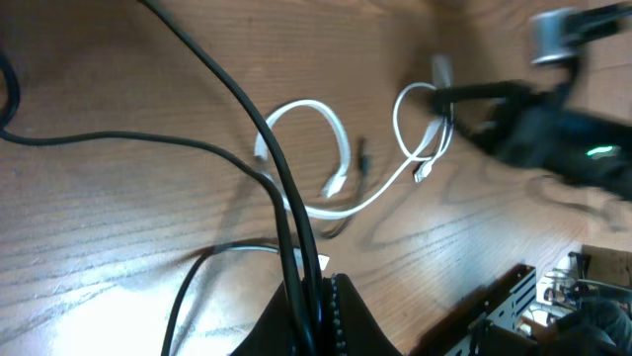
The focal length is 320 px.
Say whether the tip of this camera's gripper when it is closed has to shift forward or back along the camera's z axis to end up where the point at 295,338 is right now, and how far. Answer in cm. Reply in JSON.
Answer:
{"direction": "back", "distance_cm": 2.7}

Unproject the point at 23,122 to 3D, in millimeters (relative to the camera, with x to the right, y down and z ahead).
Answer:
(-157, -30, 168)

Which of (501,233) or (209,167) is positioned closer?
(209,167)

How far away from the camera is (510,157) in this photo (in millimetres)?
243

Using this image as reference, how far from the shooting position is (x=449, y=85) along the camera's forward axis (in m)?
0.399

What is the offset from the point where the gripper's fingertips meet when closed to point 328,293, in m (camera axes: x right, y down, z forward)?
(0.004, -0.005, -0.014)

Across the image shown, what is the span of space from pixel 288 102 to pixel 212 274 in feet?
0.478

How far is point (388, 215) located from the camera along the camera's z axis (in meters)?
0.344

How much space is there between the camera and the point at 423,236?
0.382 meters

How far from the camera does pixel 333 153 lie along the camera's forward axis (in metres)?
0.295

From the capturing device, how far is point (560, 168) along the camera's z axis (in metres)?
0.250

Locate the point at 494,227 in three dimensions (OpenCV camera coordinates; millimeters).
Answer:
(269, 75, 487)

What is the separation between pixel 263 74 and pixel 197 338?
202 mm

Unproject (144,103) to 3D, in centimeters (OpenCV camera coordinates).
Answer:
(-11.0, -4.8, 20.2)

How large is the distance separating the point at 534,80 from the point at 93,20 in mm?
623

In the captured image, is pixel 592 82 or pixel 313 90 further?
pixel 592 82

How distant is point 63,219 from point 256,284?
5.33 inches

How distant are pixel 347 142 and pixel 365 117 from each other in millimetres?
35

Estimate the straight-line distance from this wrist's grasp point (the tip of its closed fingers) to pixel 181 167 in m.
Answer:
0.158

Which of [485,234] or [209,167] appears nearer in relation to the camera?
[209,167]

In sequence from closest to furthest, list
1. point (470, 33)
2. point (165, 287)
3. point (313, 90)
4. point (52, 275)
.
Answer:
point (52, 275)
point (165, 287)
point (313, 90)
point (470, 33)

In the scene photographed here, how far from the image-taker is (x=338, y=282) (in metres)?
0.085

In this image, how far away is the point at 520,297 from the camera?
50.4 centimetres

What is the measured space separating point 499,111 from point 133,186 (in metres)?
0.279

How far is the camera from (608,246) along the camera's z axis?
2.439 feet

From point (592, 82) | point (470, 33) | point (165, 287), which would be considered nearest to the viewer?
point (165, 287)

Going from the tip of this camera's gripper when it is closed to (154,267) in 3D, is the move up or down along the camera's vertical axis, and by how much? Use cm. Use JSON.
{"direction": "down", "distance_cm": 2.5}
